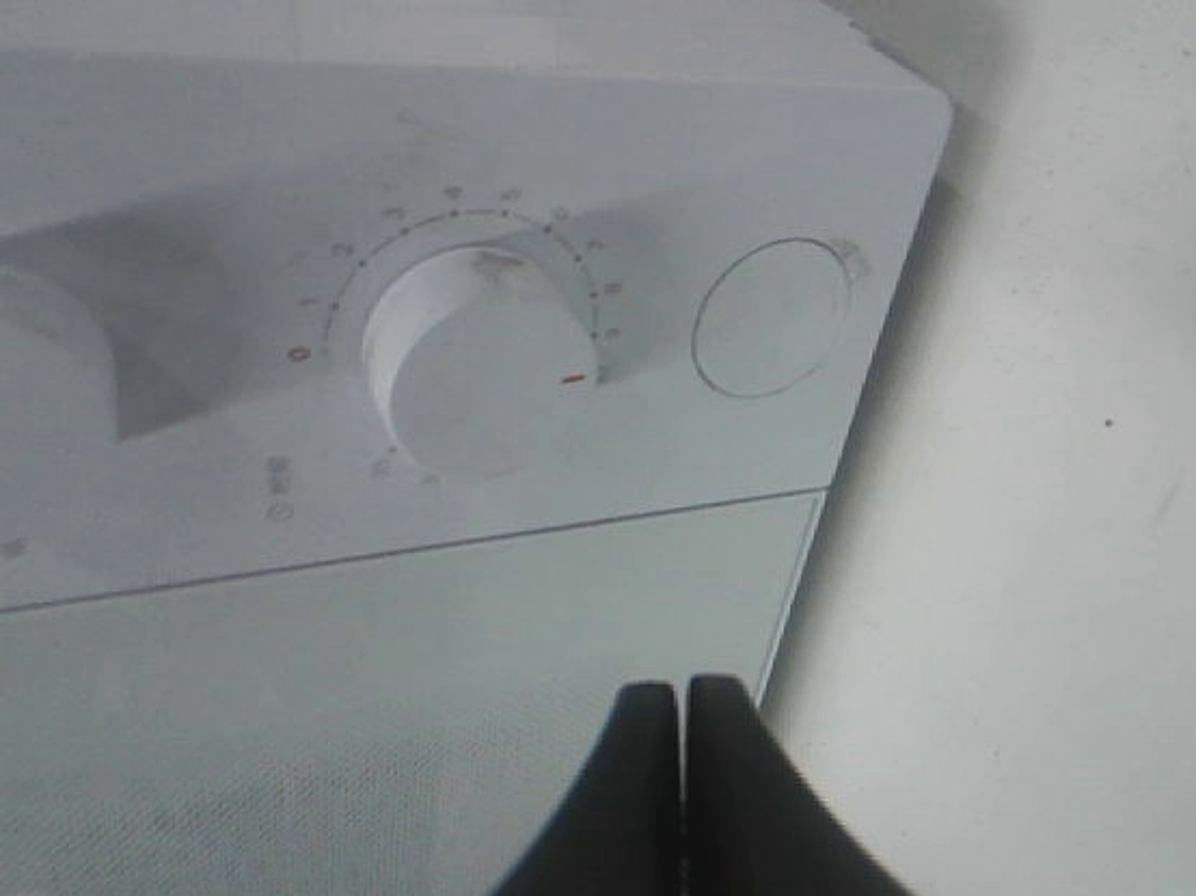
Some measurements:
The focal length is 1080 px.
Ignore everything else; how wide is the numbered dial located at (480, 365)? 3 cm
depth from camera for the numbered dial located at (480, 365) 17 cm
